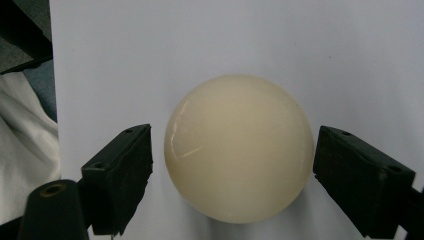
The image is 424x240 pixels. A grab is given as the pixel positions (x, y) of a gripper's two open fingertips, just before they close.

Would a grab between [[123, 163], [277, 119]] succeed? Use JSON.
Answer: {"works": false, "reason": "finger_hits_object"}

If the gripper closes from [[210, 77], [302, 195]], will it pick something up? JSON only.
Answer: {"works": true}

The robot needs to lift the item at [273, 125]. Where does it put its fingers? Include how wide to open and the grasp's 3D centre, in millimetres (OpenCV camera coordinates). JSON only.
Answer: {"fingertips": [[158, 128], [321, 164]], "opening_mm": 86, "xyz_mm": [13, 13, 113]}

